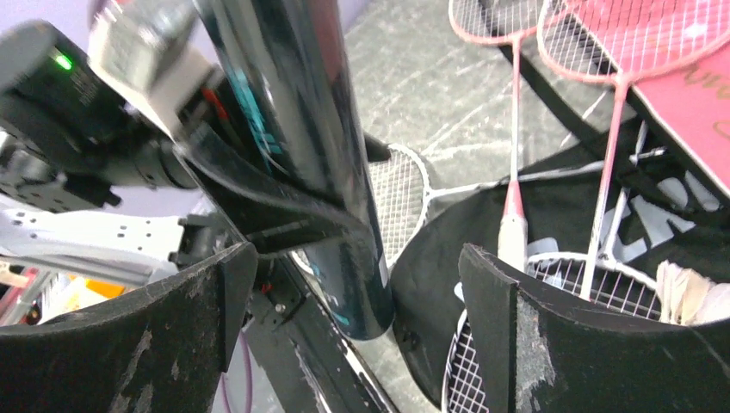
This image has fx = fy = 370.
Estimate the distance from the camera to the point at [305, 227]. -> It's roughly 24.4 cm from the lens.
Range to the point at [105, 325]? -> It's 6.8 cm away.
For this image, determine the depth of the point at [421, 393]. -> 38.6 cm from the camera.
How much further away from here is the point at [484, 148] than the point at [205, 287]? -> Just about 35.9 cm.
